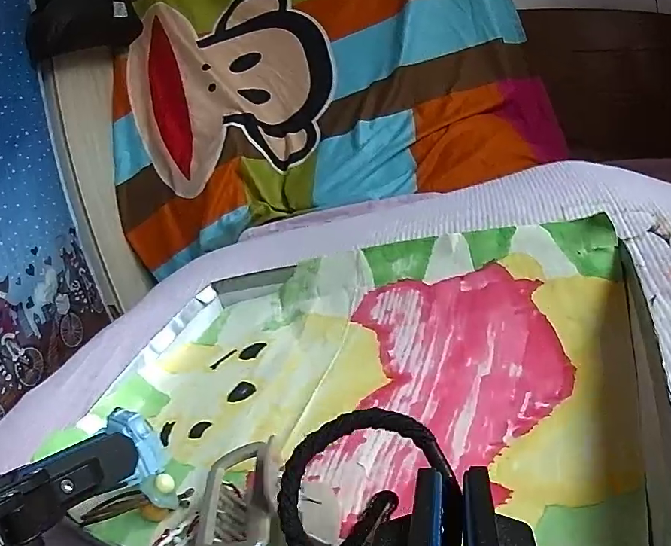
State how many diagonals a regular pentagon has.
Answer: A regular pentagon has five diagonals.
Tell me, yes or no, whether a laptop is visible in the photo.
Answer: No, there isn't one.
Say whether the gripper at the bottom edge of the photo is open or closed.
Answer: Its jaws are nearly closed, with only a narrow gap between them.
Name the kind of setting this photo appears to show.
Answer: A bedroom, on a bed
Tell me the distance from the viewpoint to the spot at pixel (89,367). Reply in plain English.
Answer: 38.1 cm, roughly.
Work out which of the painted paper sheet located at (478,354) and the spot at pixel (341,196) is closer to the camera. Reply in plain English.
Answer: Pretty sure it's the painted paper sheet located at (478,354).
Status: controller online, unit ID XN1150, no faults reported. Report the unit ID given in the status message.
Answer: XN1150
